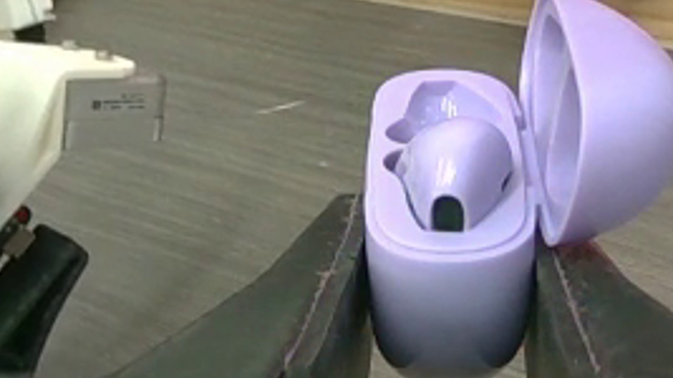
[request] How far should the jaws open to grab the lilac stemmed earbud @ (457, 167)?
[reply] 14 mm
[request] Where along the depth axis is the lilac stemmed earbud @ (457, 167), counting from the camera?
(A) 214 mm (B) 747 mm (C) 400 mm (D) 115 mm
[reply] (D)
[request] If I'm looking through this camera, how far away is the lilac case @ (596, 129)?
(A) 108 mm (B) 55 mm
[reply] (A)
